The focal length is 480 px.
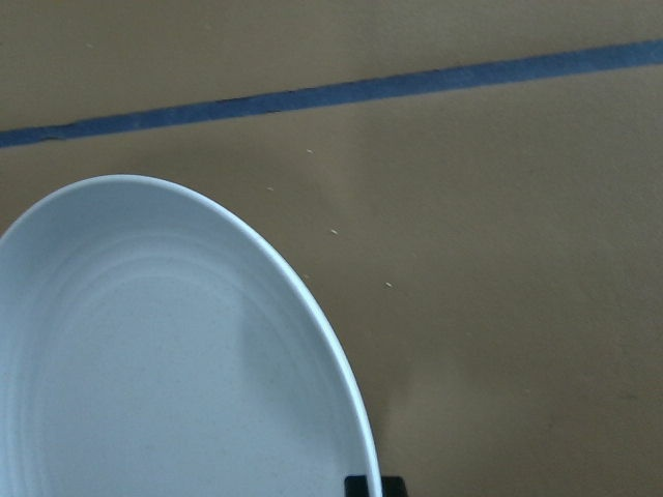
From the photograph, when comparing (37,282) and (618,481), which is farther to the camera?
(37,282)

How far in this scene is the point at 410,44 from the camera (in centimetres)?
22.2

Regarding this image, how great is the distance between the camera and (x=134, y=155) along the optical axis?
255 millimetres

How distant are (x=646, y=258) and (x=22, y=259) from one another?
271 mm

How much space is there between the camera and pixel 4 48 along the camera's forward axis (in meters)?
0.280

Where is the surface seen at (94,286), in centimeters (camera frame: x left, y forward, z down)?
(10.7, 21.6, 1.8)

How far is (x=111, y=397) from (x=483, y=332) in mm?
168

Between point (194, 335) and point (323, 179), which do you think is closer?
point (194, 335)

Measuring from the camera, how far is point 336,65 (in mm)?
230

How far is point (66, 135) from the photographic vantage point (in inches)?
10.49

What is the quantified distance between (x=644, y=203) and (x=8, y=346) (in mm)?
292

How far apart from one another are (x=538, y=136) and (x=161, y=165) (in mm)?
184

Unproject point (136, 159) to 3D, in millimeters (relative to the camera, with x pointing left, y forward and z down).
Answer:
(105, 255, -46)

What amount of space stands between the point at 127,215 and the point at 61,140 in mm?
101

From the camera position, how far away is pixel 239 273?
0.197m

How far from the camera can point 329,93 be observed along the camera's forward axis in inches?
9.07

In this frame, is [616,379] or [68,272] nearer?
[616,379]

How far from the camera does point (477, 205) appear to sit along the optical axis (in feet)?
0.696

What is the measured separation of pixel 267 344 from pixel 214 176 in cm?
9.5

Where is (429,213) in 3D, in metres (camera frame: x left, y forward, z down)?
(-0.044, 0.217, -0.015)

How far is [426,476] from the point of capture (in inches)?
8.32
